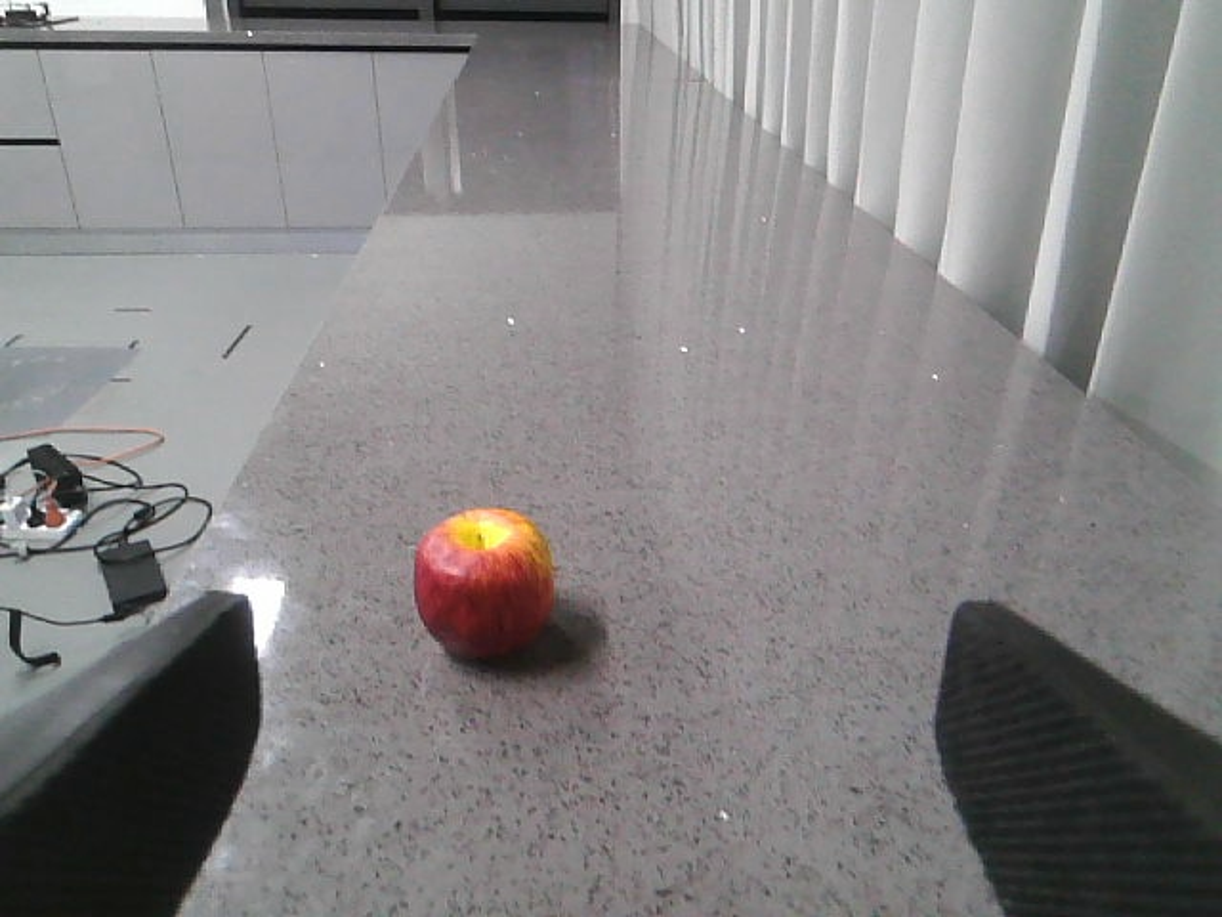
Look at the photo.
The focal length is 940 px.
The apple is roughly 2.6 inches across.
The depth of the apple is 17.6 inches.
